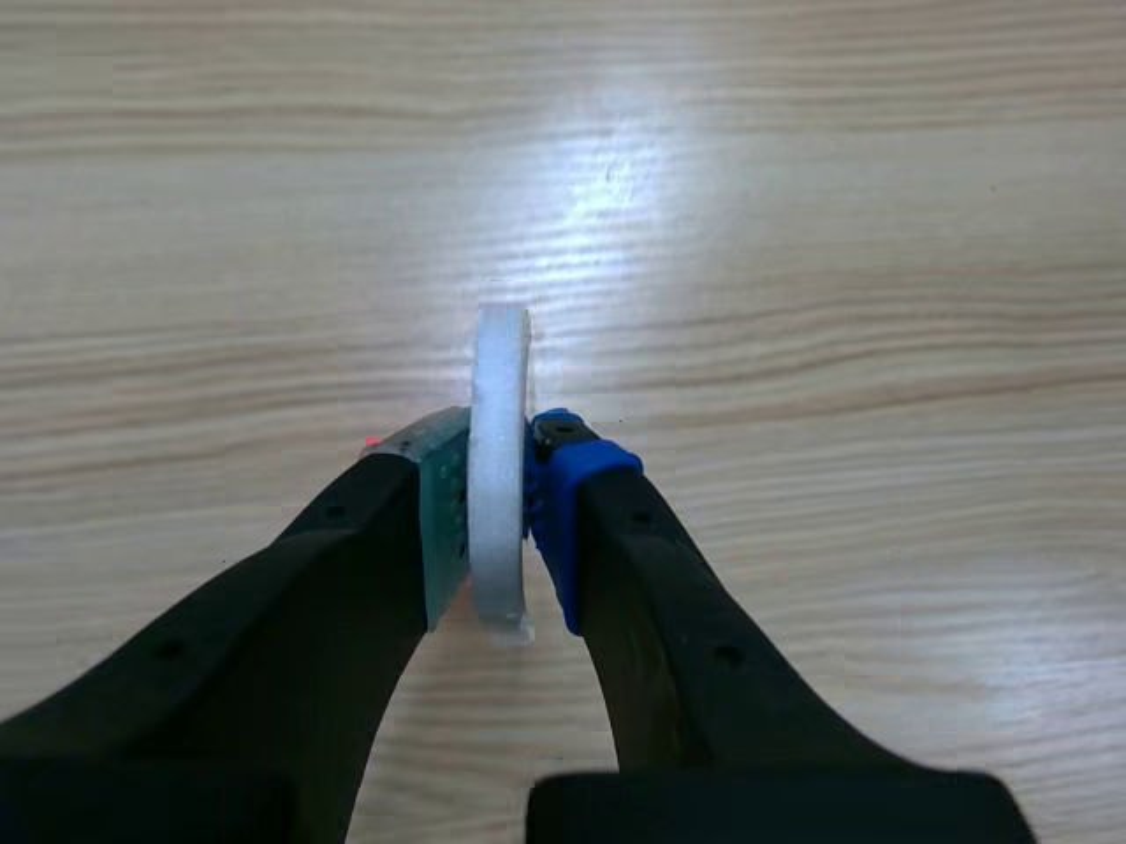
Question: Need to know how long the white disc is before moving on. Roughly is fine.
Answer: around 51 mm

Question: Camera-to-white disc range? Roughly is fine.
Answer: around 107 mm

